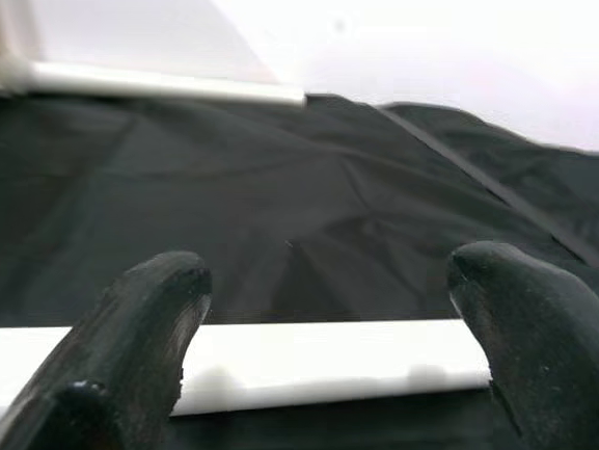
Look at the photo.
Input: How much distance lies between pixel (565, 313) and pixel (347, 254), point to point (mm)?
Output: Approx. 184mm
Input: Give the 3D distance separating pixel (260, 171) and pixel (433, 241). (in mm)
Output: Approx. 154mm
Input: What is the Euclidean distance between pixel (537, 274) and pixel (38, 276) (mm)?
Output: Approx. 212mm
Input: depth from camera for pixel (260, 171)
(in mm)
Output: Approx. 354mm
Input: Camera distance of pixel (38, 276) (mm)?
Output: Approx. 203mm
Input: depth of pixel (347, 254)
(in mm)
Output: Approx. 250mm
